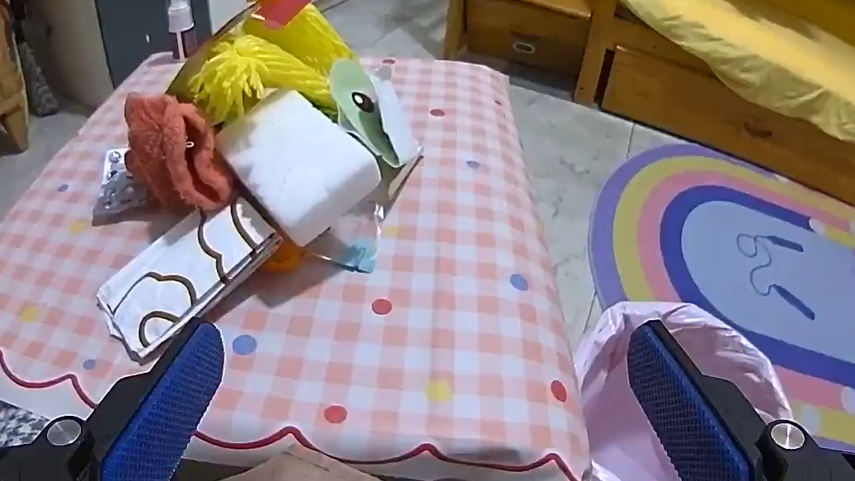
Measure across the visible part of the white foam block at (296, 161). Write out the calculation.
Actual span ≈ 6.9 cm
Opposite edges: (252, 197), (339, 127)
Apparent span = √((339 - 252)² + (197 - 127)²) = 112 px
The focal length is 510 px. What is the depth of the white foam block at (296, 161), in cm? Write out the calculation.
Distance = focal length · actual span / apparent span = 510 · 6.9 / 112 = 31.4 cm
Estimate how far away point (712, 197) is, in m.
1.134
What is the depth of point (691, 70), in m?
1.233
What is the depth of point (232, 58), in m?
0.299
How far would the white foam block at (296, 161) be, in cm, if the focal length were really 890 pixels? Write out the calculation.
Distance = focal length · actual span / apparent span = 890 · 6.9 / 112 = 54.8 cm
